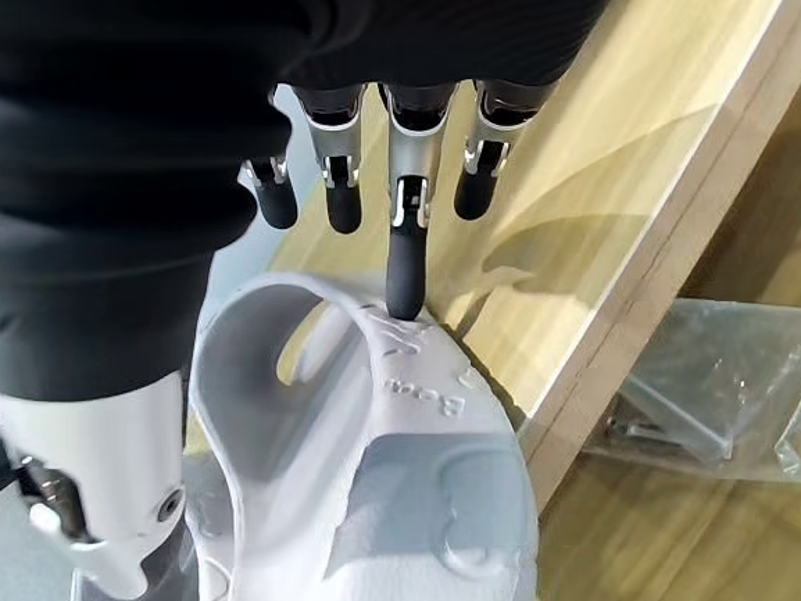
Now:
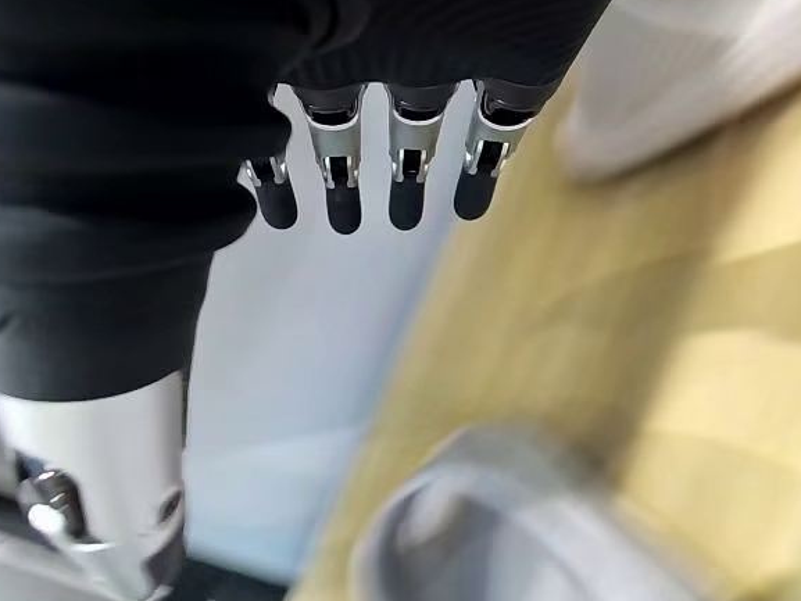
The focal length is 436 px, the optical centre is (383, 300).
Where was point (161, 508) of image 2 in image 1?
on the gripper
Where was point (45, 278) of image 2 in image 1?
on the gripper
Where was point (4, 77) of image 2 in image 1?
on the gripper
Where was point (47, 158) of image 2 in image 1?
on the gripper
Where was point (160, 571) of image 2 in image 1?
on the gripper
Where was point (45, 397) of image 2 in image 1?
on the gripper
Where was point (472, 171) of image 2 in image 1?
on the gripper
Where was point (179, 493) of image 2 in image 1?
on the gripper
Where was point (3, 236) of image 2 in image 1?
on the gripper
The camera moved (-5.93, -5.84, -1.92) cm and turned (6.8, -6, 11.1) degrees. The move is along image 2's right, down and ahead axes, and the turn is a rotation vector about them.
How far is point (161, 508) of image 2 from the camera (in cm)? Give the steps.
In image 1: it moves with the camera, so can't triangulate
Depth ≈ 8.2 cm
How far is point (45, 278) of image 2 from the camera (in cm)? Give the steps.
In image 1: it moves with the camera, so can't triangulate
Depth ≈ 5.4 cm
